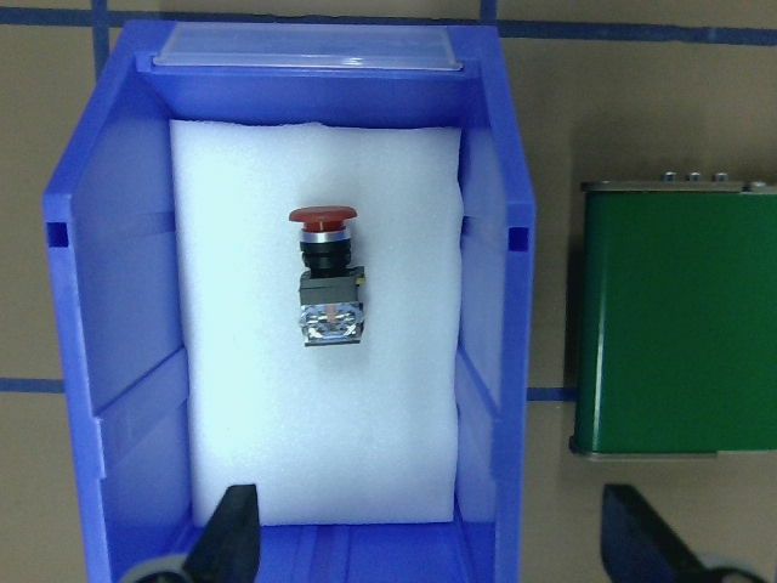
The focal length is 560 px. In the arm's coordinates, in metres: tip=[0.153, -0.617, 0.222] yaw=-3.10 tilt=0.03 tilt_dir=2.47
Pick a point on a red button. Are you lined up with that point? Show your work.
Red button: at (328, 273)
Spot straight below the gripper: (406, 345)
Gap right in the image ≈ -0.044 m
Gap up in the image ≈ 0.048 m
Image right, in the arm's axes = (cos(yaw), sin(yaw)) = (cos(-3.10), sin(-3.10)) = (-0.999, -0.042)
Image up, in the arm's axes = (-sin(yaw), cos(yaw)) = (0.042, -0.999)
Move = gap right × image right + gap up × image up = -0.044 × (-0.999, -0.042) + 0.048 × (0.042, -0.999) = (0.046, -0.046) m
New position = tip + move = (0.153, -0.617) + (0.046, -0.046) = (0.199, -0.663) m
Distance to move = √(0.046² + (-0.046)²) = 0.065 m
Lined up (within 0.02 m)? 0.065 ≥ 0.02, so no
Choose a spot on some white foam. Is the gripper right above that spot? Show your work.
White foam: at (242, 425)
Spot straight below the gripper: (406, 345)
Gap right in the image ≈ -0.105 m
Gap up in the image ≈ -0.051 m
Image right, in the arm's axes = (cos(yaw), sin(yaw)) = (cos(-3.10), sin(-3.10)) = (-0.999, -0.042)
Image up, in the arm's axes = (-sin(yaw), cos(yaw)) = (0.042, -0.999)
Move = gap right × image right + gap up × image up = -0.105 × (-0.999, -0.042) + (-0.051) × (0.042, -0.999) = (0.103, 0.055) m
New position = tip + move = (0.153, -0.617) + (0.103, 0.055) = (0.256, -0.562) m
Distance to move = √(0.103² + 0.055²) = 0.117 m
Lined up (within 0.02 m)? 0.117 ≥ 0.02, so no
